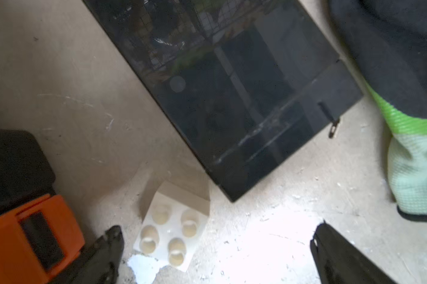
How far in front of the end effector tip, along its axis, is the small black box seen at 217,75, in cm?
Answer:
Along where the gripper points, the separation between its tips and the small black box seen at 217,75 is 2 cm.
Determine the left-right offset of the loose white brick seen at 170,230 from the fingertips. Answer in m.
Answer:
The horizontal offset in the image from the tool tip to the loose white brick seen at 170,230 is 0.03 m to the left.
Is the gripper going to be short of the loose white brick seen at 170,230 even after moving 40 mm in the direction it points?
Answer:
nope
